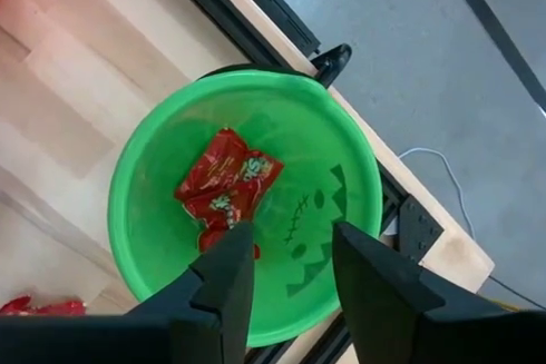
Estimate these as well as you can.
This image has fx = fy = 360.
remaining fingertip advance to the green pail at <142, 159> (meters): 0.099
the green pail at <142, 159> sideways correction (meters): left: 0.081
